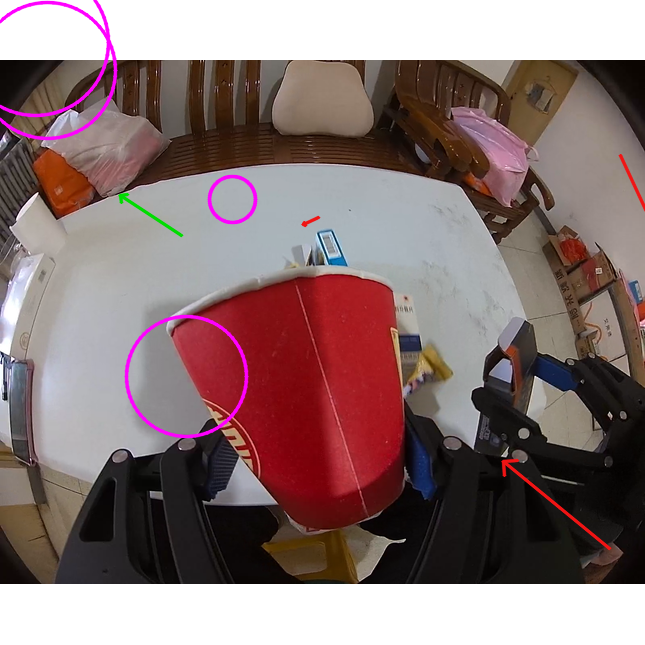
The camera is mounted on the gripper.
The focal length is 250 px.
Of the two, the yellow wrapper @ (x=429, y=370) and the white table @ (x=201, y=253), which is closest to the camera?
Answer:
The yellow wrapper.
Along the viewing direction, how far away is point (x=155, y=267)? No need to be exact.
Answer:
26 cm.
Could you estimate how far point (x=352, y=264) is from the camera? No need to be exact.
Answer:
29 cm.
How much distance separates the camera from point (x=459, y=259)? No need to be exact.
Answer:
32 cm.
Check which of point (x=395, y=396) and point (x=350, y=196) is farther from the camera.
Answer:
Point (x=350, y=196).
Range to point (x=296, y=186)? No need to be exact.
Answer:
33 cm.
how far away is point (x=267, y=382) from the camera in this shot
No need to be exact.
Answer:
7 cm.
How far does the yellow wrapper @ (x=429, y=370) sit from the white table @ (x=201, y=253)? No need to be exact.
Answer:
29 cm.
